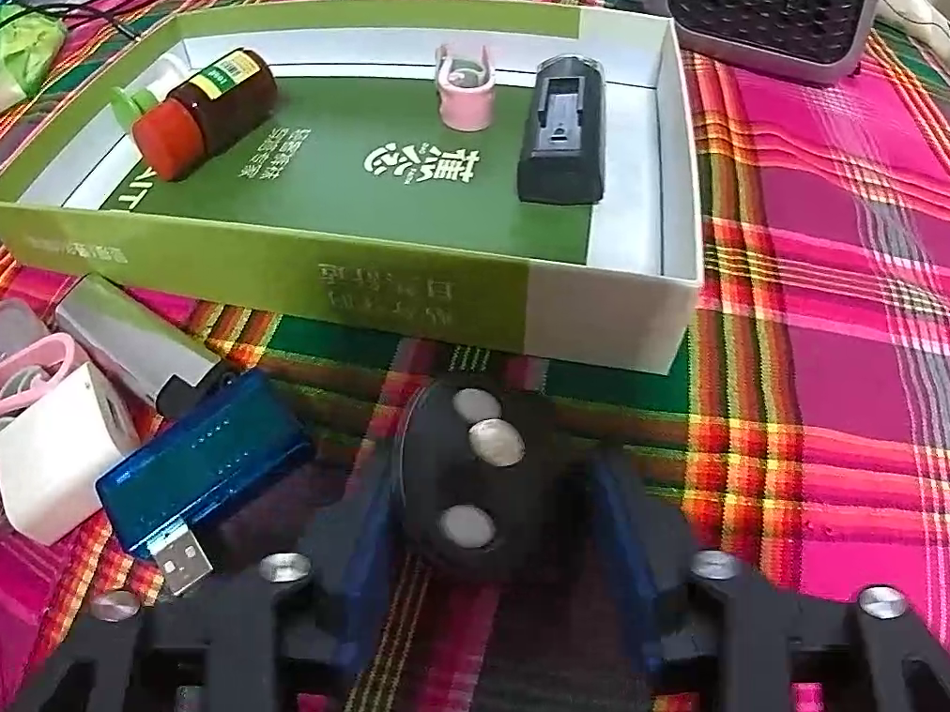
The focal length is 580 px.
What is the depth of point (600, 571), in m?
0.112
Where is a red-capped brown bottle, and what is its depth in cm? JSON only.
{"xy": [206, 114], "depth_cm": 18.3}
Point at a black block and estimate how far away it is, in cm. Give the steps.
Location: (562, 130)
Edge pixels: (525, 130), (603, 130)
Size in pixels = 603 − 525 = 78 px
True size ≈ 2.5 cm
Distance from the camera = focal length × true size ÷ size in pixels = 580 × 2.5 ÷ 78 = 18.6 cm
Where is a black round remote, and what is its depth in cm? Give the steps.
Location: (473, 490)
Edge pixels: (401, 440), (555, 512)
Size in pixels = √((555 − 401)² + (512 − 440)²) = 170 px
True size ≈ 3.2 cm
Distance from the camera = focal length × true size ÷ size in pixels = 580 × 3.2 ÷ 170 = 10.9 cm
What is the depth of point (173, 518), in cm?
10.5
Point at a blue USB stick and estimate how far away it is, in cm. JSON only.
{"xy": [206, 471], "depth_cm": 11.3}
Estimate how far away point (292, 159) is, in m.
0.199
